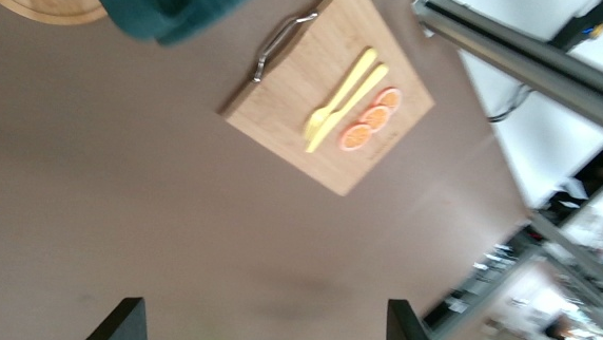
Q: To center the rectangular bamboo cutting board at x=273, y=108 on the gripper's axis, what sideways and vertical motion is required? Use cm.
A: 1.6 cm to the left / 10.9 cm up
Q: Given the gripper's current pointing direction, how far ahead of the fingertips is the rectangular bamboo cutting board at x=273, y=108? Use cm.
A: approx. 40.4 cm
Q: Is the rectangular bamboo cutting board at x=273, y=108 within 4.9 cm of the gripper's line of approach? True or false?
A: false
